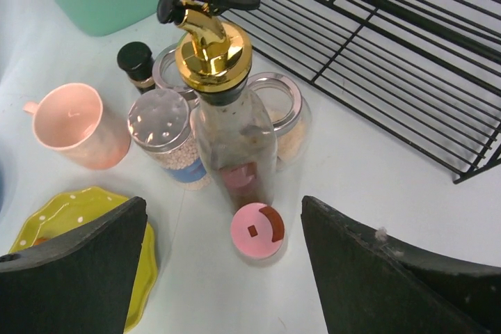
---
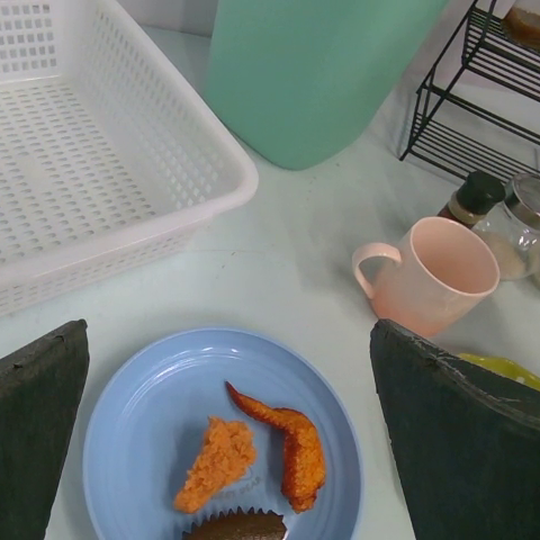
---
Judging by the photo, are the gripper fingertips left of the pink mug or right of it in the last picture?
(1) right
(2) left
(2) left
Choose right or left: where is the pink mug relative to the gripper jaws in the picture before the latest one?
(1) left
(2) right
(1) left
